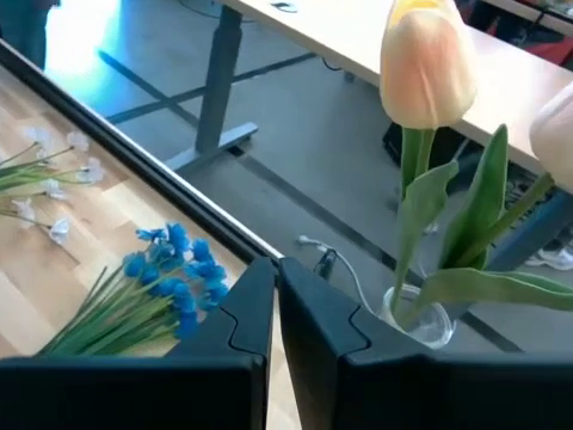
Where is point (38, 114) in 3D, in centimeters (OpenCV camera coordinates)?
(-33.6, -13.7, 49.2)

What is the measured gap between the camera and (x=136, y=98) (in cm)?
202.8

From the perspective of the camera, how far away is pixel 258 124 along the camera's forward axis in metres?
2.163

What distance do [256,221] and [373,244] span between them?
52.6 centimetres

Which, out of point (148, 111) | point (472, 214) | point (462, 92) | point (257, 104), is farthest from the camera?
point (257, 104)

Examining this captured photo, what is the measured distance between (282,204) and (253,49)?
5.254 ft

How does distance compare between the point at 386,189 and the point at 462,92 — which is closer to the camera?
the point at 462,92

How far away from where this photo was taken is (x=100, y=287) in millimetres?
336

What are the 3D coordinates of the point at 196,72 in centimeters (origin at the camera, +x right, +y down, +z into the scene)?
(-57.0, -89.8, 239.3)

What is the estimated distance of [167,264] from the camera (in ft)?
1.177

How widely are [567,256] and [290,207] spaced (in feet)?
4.762

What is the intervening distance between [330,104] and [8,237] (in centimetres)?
238.4

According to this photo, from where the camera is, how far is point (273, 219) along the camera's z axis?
1.692 m

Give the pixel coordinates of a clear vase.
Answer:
(421, 323)

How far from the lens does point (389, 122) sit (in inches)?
102.30

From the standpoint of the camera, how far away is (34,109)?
0.495 m

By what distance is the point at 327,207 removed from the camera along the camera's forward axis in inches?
72.60

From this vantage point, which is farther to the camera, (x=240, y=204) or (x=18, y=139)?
(x=240, y=204)
